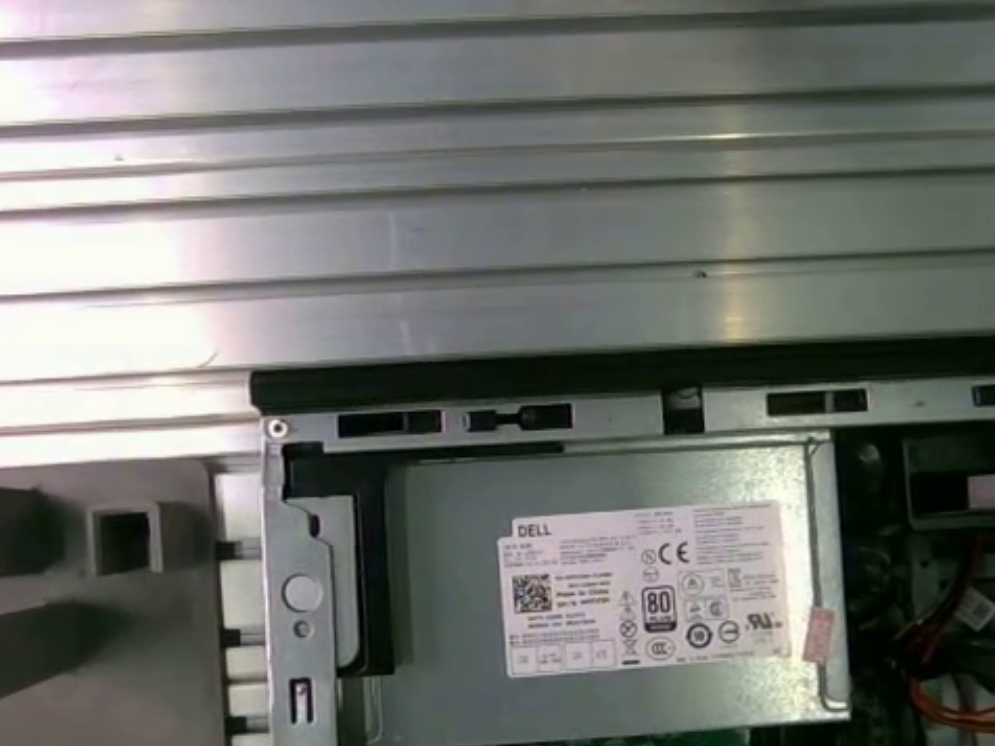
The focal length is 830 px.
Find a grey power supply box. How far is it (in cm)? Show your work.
Pixel: (626, 596)
Endpoints: (582, 454), (602, 735)
Size in the image = sqrt((602 - 582)^2 + (735 - 454)^2) = 282 px
Actual size: about 7.6 cm
Distance from the camera = focal length * actual size / size in the image = 830 * 7.6 / 282 = 22.4 cm
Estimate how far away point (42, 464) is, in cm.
37.4
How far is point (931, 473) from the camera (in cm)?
22.8
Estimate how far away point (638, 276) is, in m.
0.385
